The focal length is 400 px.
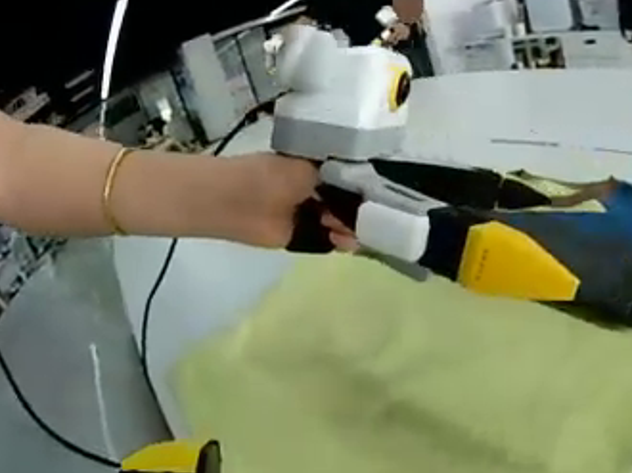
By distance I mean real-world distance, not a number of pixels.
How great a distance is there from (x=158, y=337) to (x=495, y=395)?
386 millimetres

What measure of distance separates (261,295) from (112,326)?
11.34 inches

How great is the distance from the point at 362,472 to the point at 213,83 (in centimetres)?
588.2

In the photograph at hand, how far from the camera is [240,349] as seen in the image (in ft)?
1.185

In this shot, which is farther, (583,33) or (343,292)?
(583,33)

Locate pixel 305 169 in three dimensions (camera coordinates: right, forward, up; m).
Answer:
(-0.007, 0.221, 0.036)

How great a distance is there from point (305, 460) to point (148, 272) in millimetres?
530

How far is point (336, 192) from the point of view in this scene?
20.3cm

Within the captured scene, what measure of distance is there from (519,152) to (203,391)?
1.606 feet

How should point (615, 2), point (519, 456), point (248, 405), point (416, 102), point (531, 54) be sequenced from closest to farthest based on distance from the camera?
point (519, 456) → point (248, 405) → point (416, 102) → point (615, 2) → point (531, 54)

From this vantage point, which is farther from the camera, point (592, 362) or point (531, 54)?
point (531, 54)

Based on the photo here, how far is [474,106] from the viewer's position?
805 millimetres

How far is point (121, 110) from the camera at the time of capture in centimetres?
523.2

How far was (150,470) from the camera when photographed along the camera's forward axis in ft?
0.276

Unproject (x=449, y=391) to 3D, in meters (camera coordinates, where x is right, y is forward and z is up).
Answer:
(0.078, 0.226, -0.096)

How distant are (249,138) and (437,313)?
4.352 ft

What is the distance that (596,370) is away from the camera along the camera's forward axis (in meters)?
0.185

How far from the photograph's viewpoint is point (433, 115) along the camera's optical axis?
2.749 feet

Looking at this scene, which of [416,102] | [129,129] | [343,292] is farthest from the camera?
[129,129]

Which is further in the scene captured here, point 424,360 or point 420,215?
point 424,360

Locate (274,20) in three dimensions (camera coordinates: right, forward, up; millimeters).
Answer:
(-809, 5329, 3099)

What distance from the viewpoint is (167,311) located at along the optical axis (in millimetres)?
502

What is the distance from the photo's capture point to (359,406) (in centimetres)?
24.8
